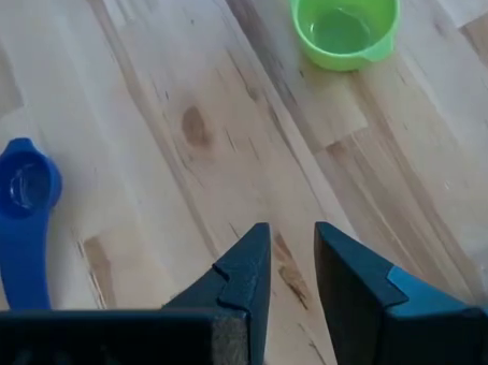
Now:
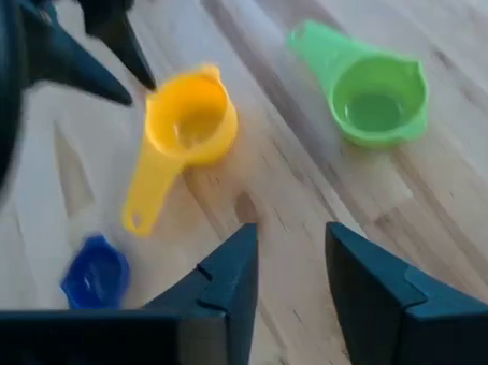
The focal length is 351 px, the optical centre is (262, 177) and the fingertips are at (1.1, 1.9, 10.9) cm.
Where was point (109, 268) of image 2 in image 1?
[37, 177]
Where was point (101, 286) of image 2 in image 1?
[28, 195]
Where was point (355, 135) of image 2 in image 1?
[317, 56]
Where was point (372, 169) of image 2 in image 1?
[330, 92]
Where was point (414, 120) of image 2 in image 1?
[380, 44]
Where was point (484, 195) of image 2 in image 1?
[436, 131]
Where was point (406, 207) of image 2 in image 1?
[360, 137]
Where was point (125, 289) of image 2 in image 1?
[55, 200]
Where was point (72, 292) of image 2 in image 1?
out of view
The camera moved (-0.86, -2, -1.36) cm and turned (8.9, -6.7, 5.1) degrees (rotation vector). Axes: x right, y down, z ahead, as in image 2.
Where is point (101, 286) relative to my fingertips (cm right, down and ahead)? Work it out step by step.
Match in image 1: (28, 195)
Lens distortion: small
Corrected for the turn = (28, 195) rotated by (-8.9, 6.7, -5.1) degrees = (83, 266)
Shift in y = 266 − 286 = -20 px
Pixels from centre = 266 − 177 = 89 px
Depth = (focal length × move down − pixels from centre × move ahead) ÷ shift = (351 × (-2) − 89 × (-1.36)) ÷ (-20) = (-702 − (-121.04)) ÷ (-20) = -580.96 ÷ (-20) = 29.0 cm
Right of the camera ≈ -13.5 cm
Down from the camera ≈ 9.1 cm
From the fingertips = (right, down, depth) − fingertips = (-13.5, 9.1, 29.0) − (1.1, 1.9, 10.9) = (-14.6, 7.2, 18.1) cm
If I closed now, would that point be between the fingertips? no
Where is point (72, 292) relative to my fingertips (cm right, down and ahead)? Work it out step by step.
Match in image 1: out of view, so can't triangulate
Depth by eye ≈ 27.4 cm
Right of the camera ≈ -15.0 cm
Down from the camera ≈ 9.1 cm
From the fingertips = (right, down, depth) − fingertips = (-15.0, 9.1, 27.4) − (1.1, 1.9, 10.9) = (-16.1, 7.2, 16.5) cm
If I closed now, would that point be between the fingertips? no
